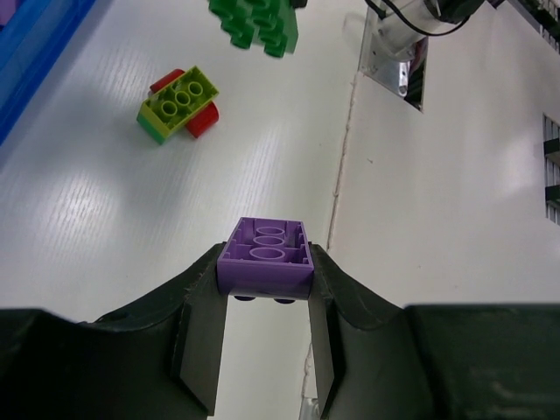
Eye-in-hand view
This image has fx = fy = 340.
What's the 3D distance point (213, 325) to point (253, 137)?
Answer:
About 28.5 cm.
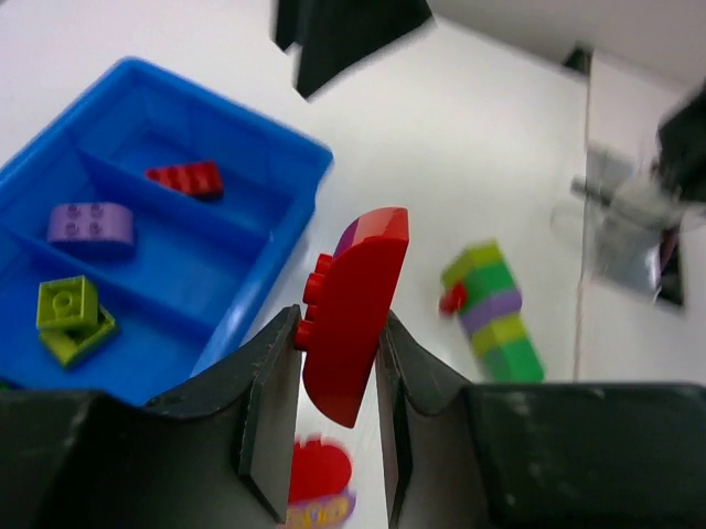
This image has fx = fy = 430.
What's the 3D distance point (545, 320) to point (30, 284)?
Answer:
About 46.6 cm.
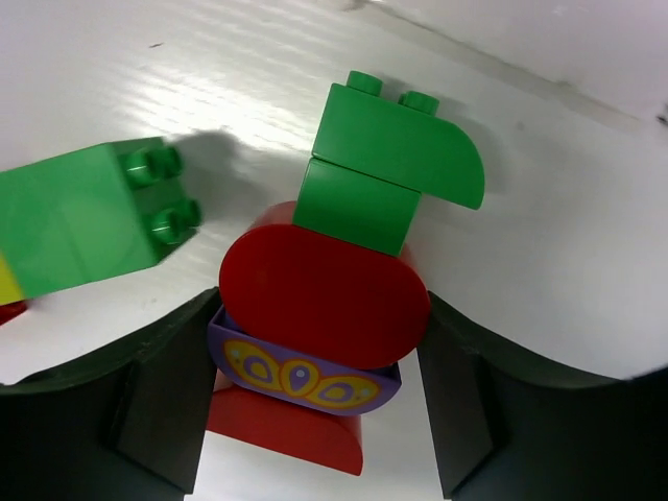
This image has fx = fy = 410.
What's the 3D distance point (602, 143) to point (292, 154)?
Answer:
About 10.1 cm.
